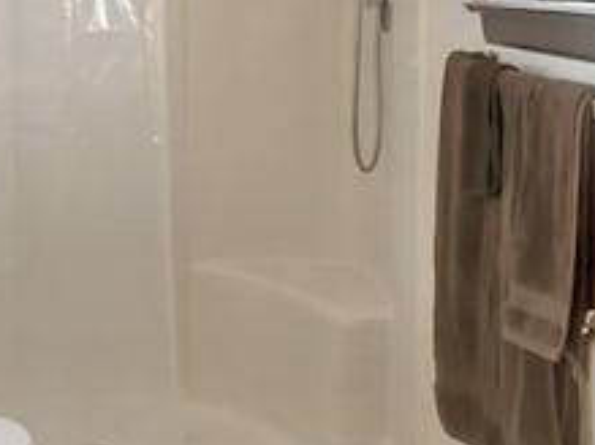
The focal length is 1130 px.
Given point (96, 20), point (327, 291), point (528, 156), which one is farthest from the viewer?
point (327, 291)

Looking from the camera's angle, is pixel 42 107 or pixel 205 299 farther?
pixel 205 299

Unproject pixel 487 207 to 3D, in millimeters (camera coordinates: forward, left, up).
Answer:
(2037, -320, 29)

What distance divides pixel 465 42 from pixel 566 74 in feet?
1.73

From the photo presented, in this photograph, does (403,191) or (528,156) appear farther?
(403,191)

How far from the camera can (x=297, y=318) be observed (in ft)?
10.0

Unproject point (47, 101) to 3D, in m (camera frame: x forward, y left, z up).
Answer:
(2.64, 0.59, 0.29)

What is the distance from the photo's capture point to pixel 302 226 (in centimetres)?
330

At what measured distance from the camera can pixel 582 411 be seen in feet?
6.14

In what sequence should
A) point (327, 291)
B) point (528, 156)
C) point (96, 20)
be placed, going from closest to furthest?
point (528, 156), point (96, 20), point (327, 291)

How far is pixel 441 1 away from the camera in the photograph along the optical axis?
2.53m

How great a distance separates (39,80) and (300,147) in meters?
0.89

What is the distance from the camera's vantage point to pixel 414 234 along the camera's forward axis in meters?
2.76

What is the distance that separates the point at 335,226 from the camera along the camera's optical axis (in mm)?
3317

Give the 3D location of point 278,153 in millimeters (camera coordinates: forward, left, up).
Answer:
(3265, 57, 199)

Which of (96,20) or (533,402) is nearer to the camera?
(533,402)

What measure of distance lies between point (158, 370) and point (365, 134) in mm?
865

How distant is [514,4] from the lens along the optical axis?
6.66 feet

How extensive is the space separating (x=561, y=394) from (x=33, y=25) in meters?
1.44

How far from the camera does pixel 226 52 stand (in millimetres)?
3200

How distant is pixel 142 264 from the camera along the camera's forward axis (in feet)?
8.99

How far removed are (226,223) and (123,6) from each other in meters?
0.88

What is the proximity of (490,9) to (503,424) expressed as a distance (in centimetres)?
74
